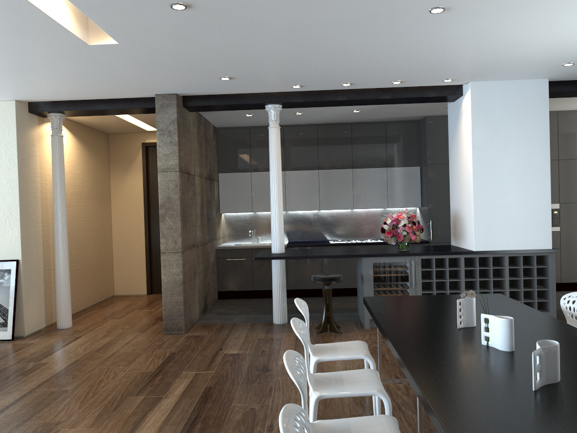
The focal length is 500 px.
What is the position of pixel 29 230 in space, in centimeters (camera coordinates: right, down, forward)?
(-338, 19, 650)

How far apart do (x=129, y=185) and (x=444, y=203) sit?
18.4 feet

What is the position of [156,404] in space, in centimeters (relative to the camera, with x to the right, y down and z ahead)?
(-105, 150, 399)

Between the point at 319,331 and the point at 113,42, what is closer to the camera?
the point at 113,42

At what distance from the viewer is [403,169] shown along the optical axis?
8771 millimetres

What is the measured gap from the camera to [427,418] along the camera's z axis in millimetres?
3578

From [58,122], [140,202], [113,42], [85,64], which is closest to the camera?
[113,42]

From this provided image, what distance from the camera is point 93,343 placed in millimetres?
5946

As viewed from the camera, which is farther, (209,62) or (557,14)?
(209,62)

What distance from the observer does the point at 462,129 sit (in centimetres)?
643

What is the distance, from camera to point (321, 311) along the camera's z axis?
7333 mm

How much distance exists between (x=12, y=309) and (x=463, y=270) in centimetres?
561

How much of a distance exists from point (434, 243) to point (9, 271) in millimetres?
6319

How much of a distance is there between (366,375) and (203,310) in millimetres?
4562

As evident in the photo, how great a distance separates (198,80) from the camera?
18.4 feet

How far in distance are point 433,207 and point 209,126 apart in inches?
156

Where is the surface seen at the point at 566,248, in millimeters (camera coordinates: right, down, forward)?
(4597, 537, 8278)

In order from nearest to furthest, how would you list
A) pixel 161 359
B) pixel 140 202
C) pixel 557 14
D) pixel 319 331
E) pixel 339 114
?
pixel 557 14 < pixel 161 359 < pixel 319 331 < pixel 339 114 < pixel 140 202

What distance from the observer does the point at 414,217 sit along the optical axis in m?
6.45

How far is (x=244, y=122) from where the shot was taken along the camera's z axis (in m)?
8.41

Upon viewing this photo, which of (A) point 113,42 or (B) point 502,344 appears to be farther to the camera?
(A) point 113,42

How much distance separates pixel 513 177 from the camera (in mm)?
6072

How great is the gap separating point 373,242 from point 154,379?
4840 millimetres
